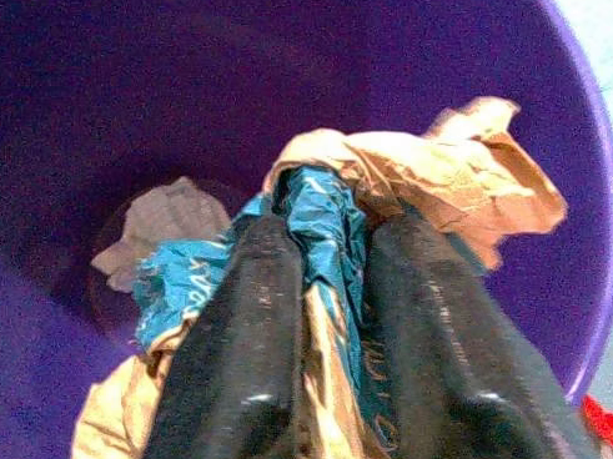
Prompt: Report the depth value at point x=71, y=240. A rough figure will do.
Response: Roughly 41cm from the viewpoint.

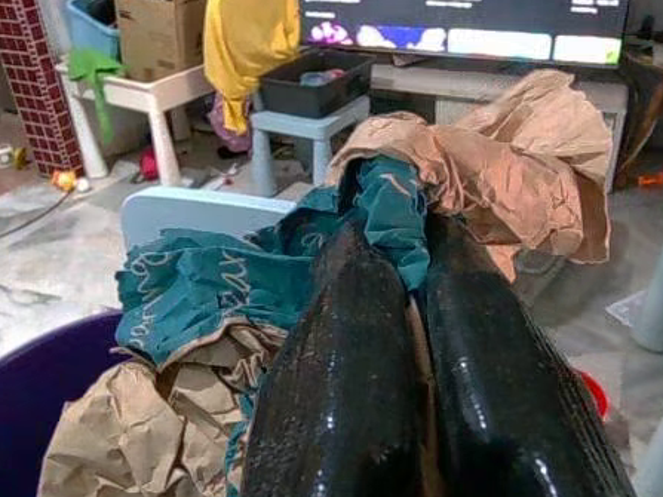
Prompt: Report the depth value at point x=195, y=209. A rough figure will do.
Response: Roughly 63cm from the viewpoint.

